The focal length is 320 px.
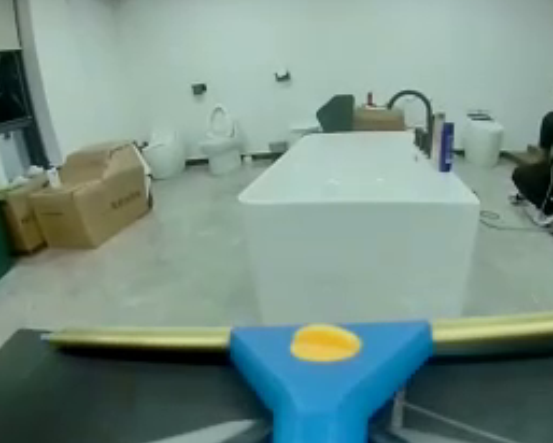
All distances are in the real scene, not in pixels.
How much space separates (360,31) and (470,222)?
11.492 feet

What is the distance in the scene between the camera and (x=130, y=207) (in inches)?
108.98

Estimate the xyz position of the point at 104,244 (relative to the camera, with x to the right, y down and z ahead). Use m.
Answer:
(-1.348, 0.149, 2.446)

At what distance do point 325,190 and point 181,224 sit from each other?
1841 mm

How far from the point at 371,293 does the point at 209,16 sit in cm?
409.8

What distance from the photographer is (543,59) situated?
9.892 ft

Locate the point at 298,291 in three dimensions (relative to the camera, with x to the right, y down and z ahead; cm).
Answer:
(7.1, 23.9, 109.2)

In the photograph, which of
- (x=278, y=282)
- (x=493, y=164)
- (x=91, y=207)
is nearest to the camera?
(x=278, y=282)

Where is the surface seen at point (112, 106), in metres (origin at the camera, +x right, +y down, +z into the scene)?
(-2.141, -1.528, 4.084)

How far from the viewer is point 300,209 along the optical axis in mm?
960

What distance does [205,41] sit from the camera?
3934 millimetres

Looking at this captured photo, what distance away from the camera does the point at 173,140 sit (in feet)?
13.925

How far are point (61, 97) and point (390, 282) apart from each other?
3.920 metres

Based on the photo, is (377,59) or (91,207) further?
(377,59)

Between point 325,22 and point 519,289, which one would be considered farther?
point 325,22

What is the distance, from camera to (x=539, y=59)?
303.2 cm

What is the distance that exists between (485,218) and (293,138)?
7.689 ft

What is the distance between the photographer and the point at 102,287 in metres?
1.845

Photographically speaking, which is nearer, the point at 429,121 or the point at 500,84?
the point at 429,121

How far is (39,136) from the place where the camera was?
3276mm

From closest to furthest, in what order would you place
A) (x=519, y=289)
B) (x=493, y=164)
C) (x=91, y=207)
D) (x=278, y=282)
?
1. (x=278, y=282)
2. (x=519, y=289)
3. (x=91, y=207)
4. (x=493, y=164)

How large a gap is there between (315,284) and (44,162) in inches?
147.53

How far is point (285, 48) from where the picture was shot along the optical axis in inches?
148.61
